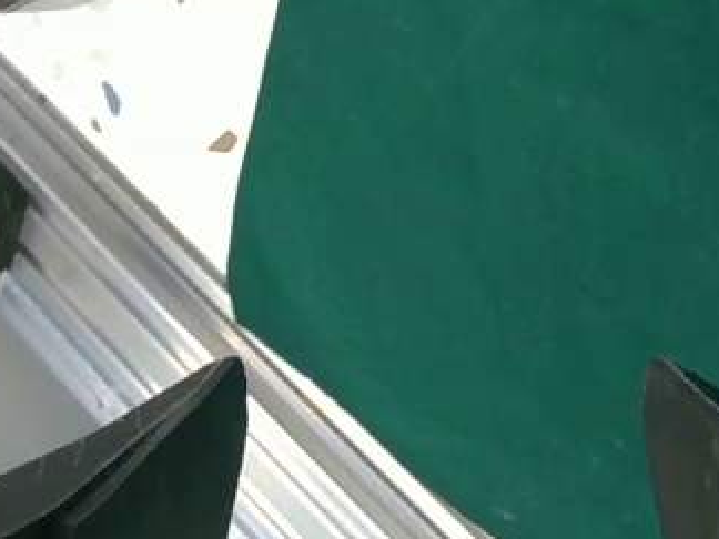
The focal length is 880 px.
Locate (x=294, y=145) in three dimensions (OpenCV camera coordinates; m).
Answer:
(-0.023, -0.045, 0.321)

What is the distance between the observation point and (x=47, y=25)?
0.393 m

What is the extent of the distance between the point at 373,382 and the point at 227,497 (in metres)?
0.191

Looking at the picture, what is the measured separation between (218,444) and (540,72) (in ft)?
0.536

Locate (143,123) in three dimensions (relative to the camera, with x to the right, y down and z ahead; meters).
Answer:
(-0.089, -0.060, 0.371)

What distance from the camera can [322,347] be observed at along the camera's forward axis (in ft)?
1.116

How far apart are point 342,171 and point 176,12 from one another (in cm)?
9.6

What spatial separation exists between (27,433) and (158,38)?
250 millimetres

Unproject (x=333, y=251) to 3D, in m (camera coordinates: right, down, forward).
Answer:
(-0.009, -0.006, 0.323)

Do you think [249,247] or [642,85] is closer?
[642,85]

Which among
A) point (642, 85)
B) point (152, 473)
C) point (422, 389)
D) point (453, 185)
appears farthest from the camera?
point (422, 389)

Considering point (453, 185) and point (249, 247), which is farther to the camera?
point (249, 247)

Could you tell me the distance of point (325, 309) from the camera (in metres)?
0.333

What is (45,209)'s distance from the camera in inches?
16.85

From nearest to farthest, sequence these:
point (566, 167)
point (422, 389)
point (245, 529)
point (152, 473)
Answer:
point (152, 473), point (566, 167), point (422, 389), point (245, 529)

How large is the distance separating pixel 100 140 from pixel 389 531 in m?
0.207

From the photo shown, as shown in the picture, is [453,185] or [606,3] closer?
[606,3]

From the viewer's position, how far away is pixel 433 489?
325 mm

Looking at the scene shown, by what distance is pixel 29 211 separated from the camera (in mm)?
436

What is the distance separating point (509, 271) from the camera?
27.8cm

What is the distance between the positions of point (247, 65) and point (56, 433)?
249 millimetres

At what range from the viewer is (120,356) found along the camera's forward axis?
423mm

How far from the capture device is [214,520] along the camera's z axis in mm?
131
